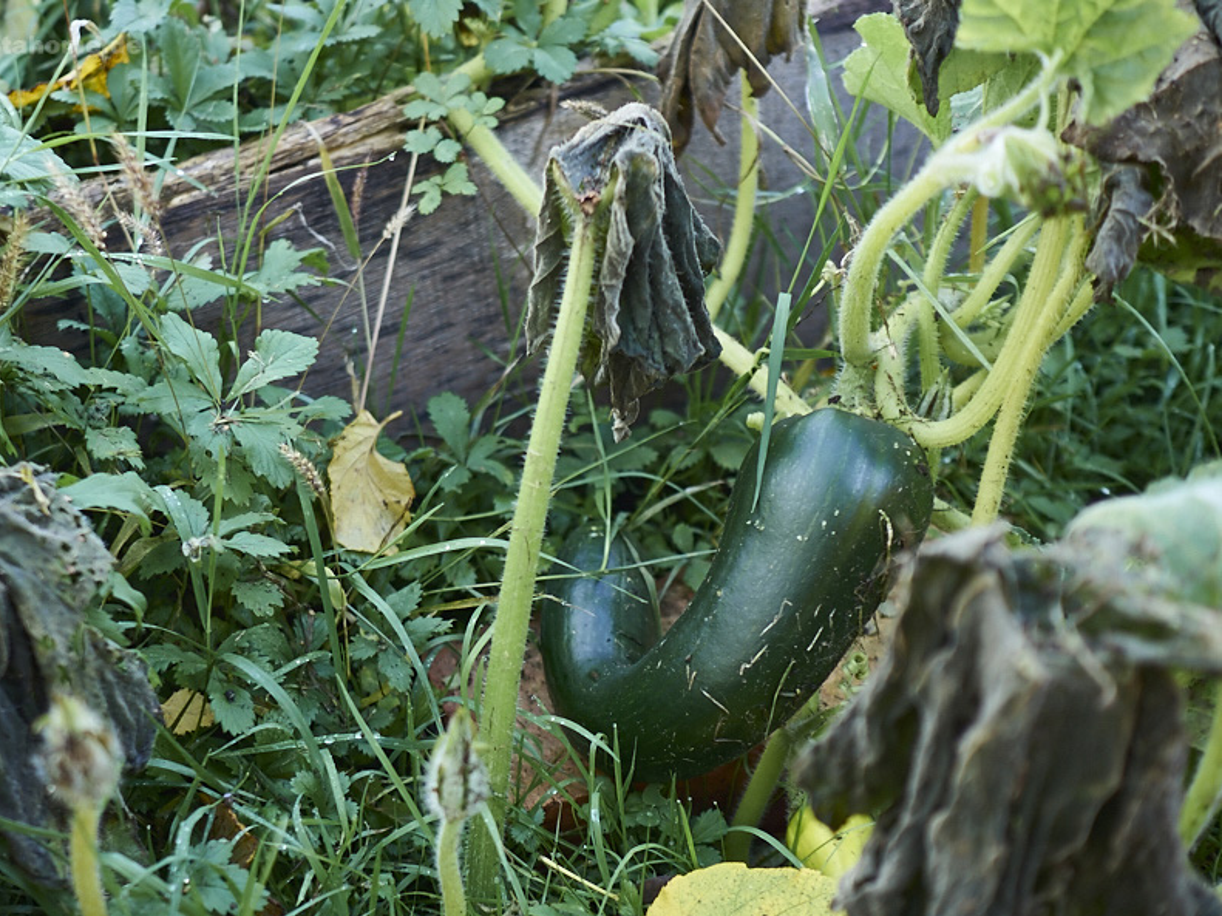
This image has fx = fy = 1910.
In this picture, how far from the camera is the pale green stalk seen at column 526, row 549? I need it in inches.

32.0

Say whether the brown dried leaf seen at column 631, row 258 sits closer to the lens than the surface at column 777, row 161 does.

Yes

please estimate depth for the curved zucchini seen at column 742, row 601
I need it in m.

0.883

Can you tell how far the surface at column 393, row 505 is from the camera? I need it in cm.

98.7

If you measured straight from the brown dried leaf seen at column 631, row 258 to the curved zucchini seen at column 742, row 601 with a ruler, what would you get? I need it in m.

0.176

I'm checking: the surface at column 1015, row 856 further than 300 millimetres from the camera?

Yes

